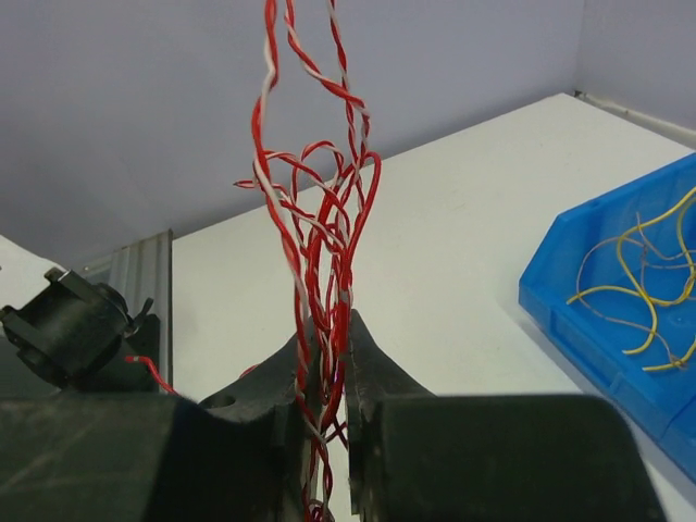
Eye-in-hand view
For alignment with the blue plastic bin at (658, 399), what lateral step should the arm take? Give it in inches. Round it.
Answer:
8 inches to the right
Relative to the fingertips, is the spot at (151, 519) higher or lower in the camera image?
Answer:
lower
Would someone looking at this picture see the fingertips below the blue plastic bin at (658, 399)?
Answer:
no
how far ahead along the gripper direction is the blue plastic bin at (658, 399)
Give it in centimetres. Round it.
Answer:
3 centimetres
